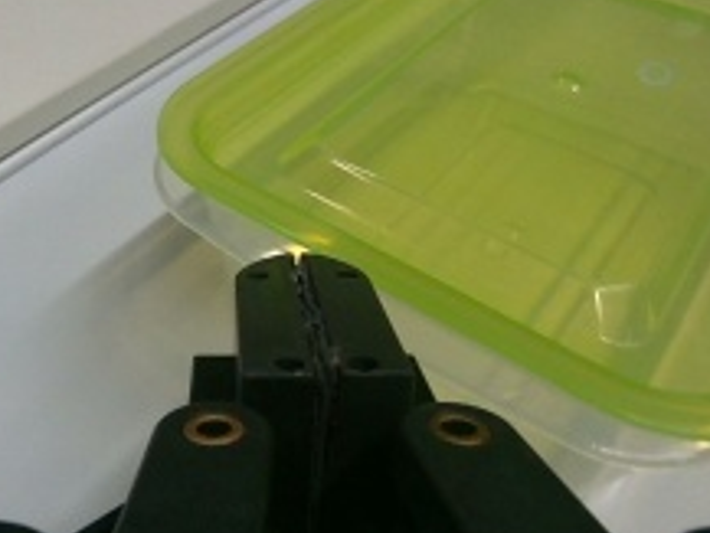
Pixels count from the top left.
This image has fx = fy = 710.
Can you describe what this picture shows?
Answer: A black robot gripper with its fingers closed is in front of a clear plastic container with a translucent green lid, on a pale surface.
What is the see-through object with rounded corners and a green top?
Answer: A plastic container with a lid
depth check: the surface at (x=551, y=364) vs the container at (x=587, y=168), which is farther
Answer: container at (x=587, y=168)
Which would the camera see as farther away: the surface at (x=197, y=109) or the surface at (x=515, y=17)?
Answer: surface at (x=515, y=17)
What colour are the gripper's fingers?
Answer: The gripper's fingers are black.
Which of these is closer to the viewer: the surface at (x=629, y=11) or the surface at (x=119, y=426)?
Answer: surface at (x=119, y=426)
